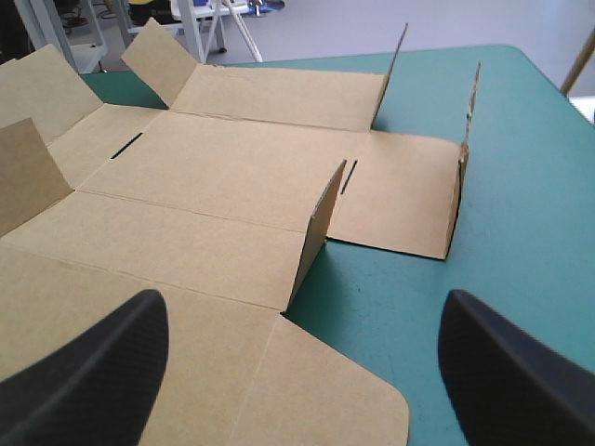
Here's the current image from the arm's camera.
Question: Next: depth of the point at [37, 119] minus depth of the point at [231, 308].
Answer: The depth of the point at [37, 119] exceeds that of the point at [231, 308] by 205 mm.

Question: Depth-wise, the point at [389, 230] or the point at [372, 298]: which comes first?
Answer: Of the point at [389, 230] and the point at [372, 298], the one in front from the camera's view is the point at [372, 298].

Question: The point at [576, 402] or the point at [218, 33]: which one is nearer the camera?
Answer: Between the point at [576, 402] and the point at [218, 33], the one more in the foreground is the point at [576, 402].

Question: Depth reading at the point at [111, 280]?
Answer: The depth of the point at [111, 280] is 386 mm.

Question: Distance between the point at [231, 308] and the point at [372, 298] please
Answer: distance from the point at [231, 308] to the point at [372, 298] is roughly 108 mm

